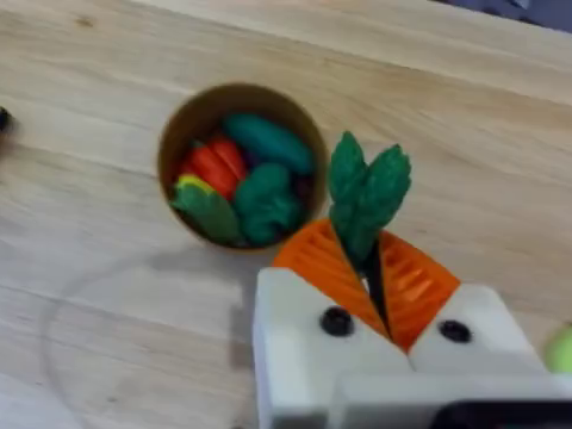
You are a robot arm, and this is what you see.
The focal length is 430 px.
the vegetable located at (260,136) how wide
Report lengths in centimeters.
3.2 centimeters
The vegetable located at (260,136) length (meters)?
0.087 meters
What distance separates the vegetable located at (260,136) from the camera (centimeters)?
36.5 centimeters
